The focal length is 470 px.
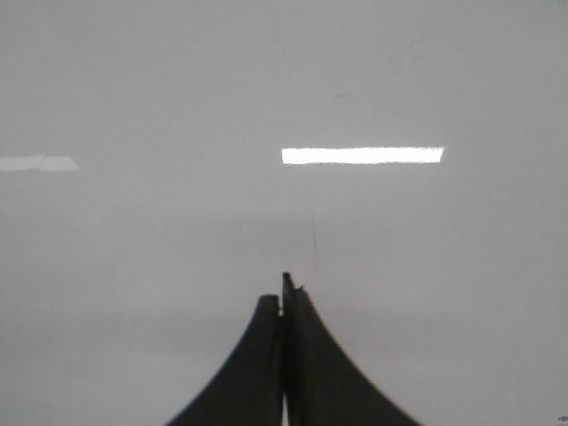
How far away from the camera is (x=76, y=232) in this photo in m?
0.33

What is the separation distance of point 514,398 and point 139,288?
25.0cm

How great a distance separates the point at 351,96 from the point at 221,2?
109 mm

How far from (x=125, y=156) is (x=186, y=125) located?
0.158 feet

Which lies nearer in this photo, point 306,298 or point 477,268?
point 306,298

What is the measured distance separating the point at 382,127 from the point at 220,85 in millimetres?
112

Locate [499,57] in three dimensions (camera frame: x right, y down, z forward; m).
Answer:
(0.138, -0.099, 0.301)

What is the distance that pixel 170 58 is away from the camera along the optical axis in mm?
319

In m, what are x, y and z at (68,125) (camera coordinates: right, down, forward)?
(-0.151, -0.062, 0.328)

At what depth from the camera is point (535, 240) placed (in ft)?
0.98

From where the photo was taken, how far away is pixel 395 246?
1.000 ft

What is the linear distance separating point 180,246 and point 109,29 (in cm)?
15.9

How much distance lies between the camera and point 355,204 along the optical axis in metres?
0.31

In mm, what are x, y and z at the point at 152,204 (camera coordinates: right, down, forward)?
(-90, -6, 320)

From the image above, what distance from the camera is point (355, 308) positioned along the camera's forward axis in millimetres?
306

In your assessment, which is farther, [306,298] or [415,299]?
[415,299]

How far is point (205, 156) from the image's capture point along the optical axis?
0.32 metres

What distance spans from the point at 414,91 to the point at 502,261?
0.12m

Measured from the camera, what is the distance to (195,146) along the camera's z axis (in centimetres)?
31.7

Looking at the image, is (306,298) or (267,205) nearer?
(306,298)

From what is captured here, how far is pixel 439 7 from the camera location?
30.4 centimetres
